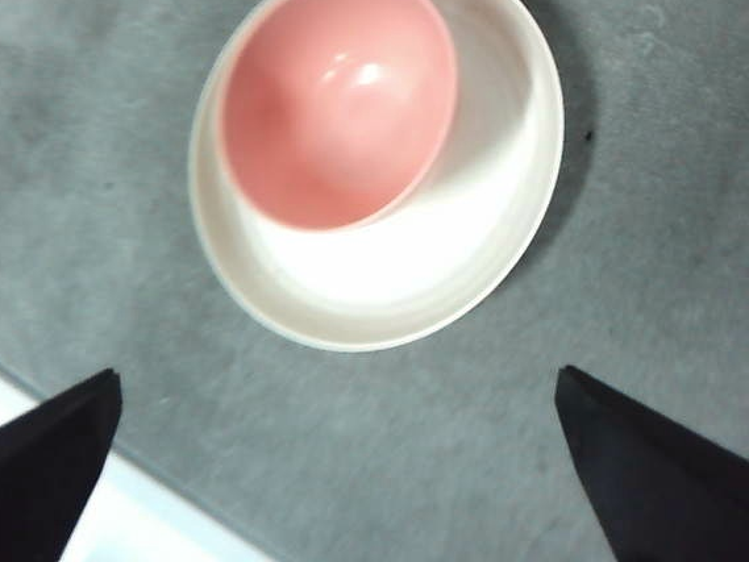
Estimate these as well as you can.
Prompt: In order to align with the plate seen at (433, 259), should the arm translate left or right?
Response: right

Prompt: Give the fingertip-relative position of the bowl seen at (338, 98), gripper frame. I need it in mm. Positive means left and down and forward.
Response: +0, -29, +227

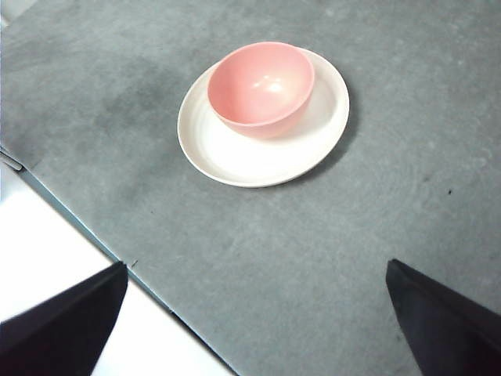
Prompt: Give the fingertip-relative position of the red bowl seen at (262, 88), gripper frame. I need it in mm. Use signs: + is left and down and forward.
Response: -7, -28, +347

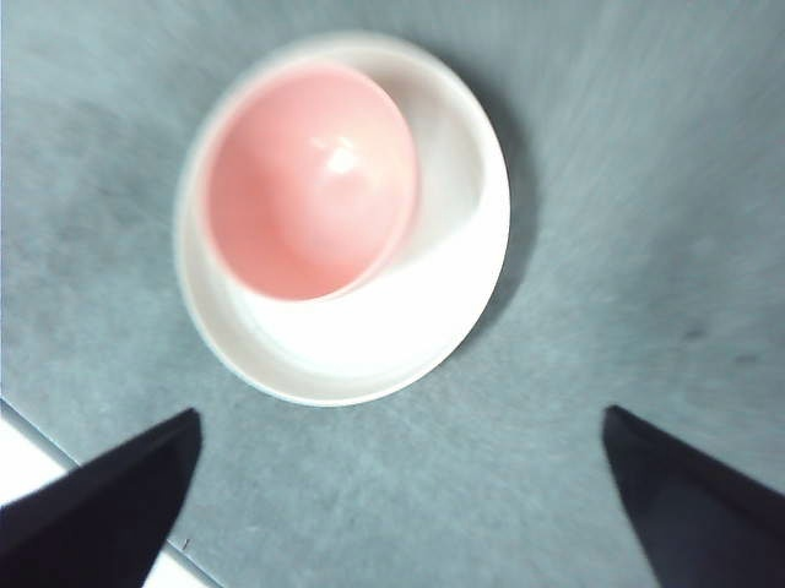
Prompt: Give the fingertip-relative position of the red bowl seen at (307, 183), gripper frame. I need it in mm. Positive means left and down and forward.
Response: +56, -14, +223

